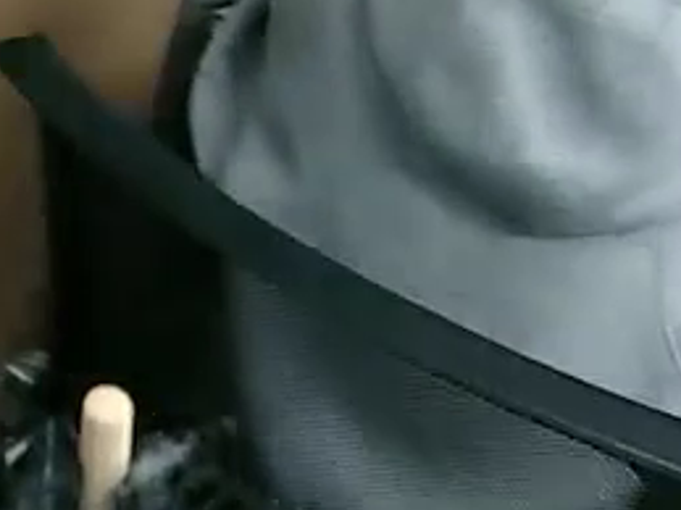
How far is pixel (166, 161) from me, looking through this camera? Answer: Around 634mm.
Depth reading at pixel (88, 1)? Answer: Around 1303mm.
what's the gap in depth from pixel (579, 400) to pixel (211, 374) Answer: Around 196mm.
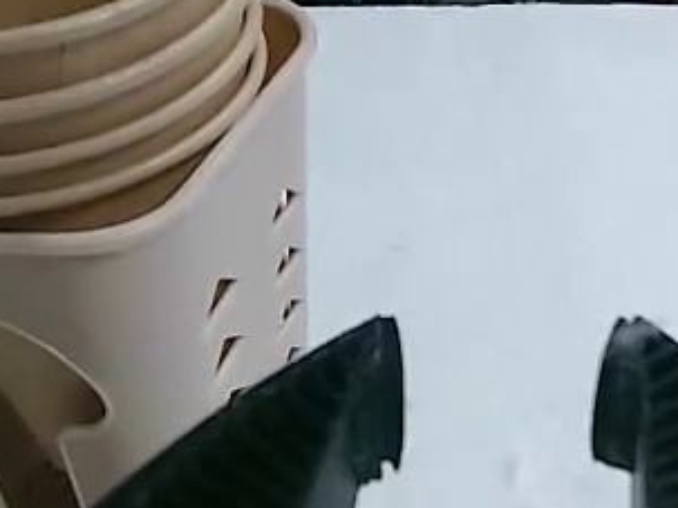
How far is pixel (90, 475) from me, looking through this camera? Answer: Around 201mm.
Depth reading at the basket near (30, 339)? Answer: Around 173mm.
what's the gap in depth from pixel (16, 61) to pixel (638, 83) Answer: Around 296mm.
